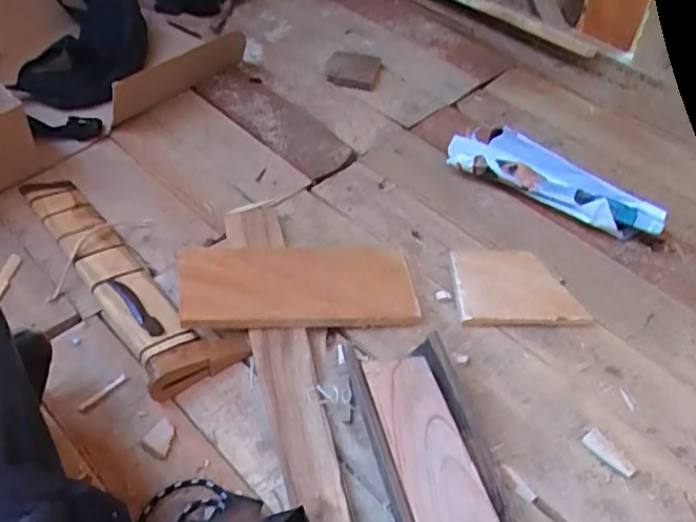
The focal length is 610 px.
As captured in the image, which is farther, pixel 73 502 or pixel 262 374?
pixel 262 374

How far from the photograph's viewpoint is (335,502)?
1.608 feet

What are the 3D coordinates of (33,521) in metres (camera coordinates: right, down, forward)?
(-0.159, 0.131, 0.308)

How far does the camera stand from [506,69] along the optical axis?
3.228ft

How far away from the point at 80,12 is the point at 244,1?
26.6 cm

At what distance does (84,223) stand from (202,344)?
226 mm

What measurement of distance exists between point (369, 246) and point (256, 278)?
0.458 feet

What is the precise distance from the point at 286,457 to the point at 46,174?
1.617 ft

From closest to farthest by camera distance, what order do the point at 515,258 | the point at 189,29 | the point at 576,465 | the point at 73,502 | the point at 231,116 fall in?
the point at 73,502
the point at 576,465
the point at 515,258
the point at 231,116
the point at 189,29

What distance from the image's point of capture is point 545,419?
574 mm

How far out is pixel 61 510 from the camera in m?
0.33

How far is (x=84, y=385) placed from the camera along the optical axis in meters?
0.56

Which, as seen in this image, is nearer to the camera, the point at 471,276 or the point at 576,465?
the point at 576,465

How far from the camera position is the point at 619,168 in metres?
0.84

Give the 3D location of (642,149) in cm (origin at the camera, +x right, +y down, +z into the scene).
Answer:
(42.2, -15.9, 87.5)

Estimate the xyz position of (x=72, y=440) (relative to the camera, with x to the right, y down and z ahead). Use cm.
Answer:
(-24.1, 15.7, 53.4)

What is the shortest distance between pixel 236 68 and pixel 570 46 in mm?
539

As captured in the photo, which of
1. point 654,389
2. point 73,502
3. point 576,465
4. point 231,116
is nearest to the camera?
point 73,502

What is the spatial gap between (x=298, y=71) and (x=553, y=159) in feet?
1.31

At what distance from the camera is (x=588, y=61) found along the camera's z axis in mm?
998

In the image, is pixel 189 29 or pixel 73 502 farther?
pixel 189 29

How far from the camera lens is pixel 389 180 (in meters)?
0.78

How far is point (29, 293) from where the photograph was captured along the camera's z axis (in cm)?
64.4
